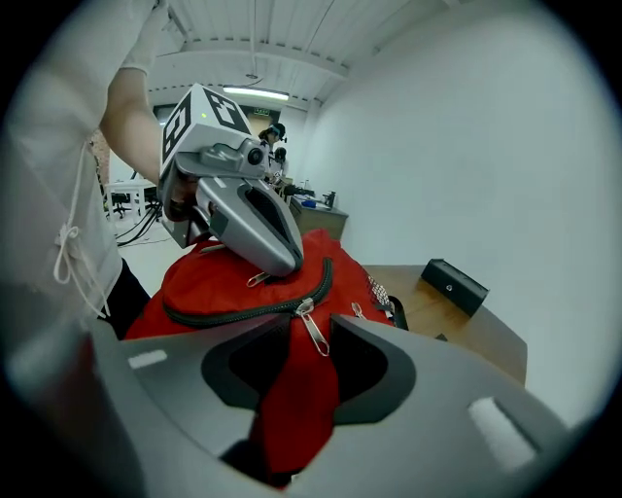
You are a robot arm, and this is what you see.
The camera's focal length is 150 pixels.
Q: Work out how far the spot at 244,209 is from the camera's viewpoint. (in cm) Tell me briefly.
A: In this image, the depth of the spot at 244,209 is roughly 10.8 centimeters.
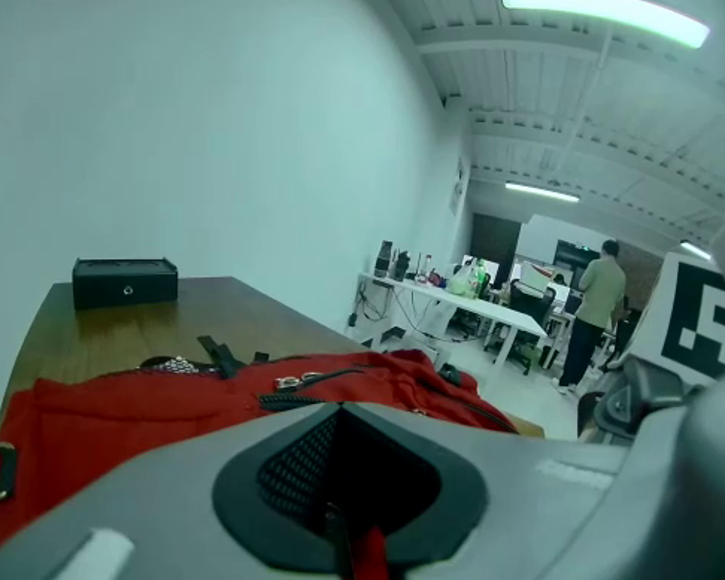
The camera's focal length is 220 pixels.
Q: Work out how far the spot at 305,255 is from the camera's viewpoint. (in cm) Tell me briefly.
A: In this image, the depth of the spot at 305,255 is roughly 106.8 centimeters.
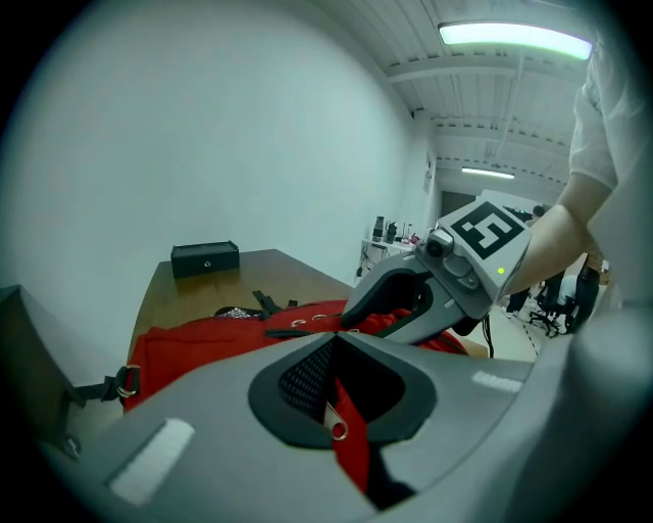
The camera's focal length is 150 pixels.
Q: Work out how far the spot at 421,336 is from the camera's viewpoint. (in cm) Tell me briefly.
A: In this image, the depth of the spot at 421,336 is roughly 10.7 centimeters.
